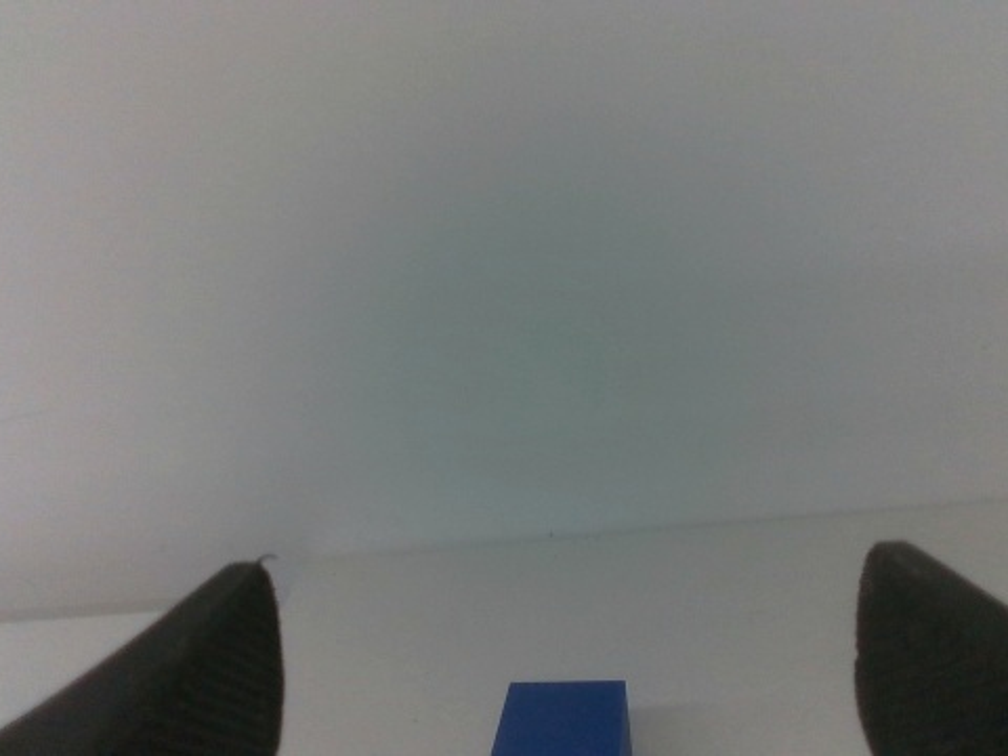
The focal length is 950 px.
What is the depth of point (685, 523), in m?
0.656
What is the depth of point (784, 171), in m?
0.579
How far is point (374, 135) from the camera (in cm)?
57.7
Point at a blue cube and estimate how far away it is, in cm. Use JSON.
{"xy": [565, 712], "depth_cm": 38.7}
